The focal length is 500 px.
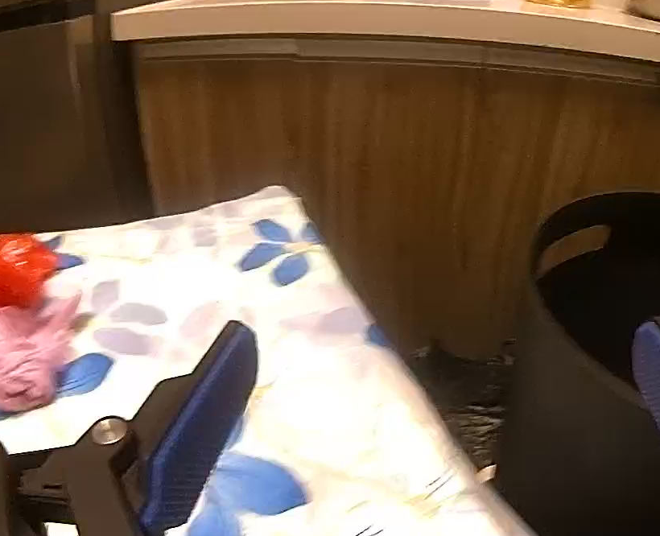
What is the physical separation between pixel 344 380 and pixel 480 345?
776mm

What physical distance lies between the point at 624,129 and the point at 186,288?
69.9 centimetres

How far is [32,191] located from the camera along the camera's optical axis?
0.845 meters

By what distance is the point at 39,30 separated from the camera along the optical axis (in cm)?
65.9

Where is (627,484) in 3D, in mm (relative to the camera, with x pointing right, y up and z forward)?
(122, -101, 176)

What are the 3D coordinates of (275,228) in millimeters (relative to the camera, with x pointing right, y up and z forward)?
(-49, 34, 444)

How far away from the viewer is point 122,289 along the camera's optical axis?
367mm

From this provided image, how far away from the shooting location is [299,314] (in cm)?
34.7

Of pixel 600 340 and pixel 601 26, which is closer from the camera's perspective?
pixel 600 340

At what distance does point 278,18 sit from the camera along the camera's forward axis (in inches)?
27.31

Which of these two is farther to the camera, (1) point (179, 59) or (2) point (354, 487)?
(1) point (179, 59)

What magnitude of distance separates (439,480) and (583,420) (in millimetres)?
81

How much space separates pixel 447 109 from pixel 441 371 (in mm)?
480

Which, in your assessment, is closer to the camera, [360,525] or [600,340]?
[360,525]

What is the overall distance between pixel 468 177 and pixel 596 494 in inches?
25.90

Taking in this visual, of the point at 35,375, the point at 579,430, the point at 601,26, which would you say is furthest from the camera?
the point at 601,26

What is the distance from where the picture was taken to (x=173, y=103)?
0.830 meters

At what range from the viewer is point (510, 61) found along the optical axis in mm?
668

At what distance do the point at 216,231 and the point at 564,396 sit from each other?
1.113 ft

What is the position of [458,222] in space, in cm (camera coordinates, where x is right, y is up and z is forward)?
(22.2, 7.8, 84.0)

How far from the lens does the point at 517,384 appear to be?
25.1 centimetres

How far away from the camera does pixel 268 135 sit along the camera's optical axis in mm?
823

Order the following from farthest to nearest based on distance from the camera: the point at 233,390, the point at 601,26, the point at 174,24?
the point at 174,24, the point at 601,26, the point at 233,390
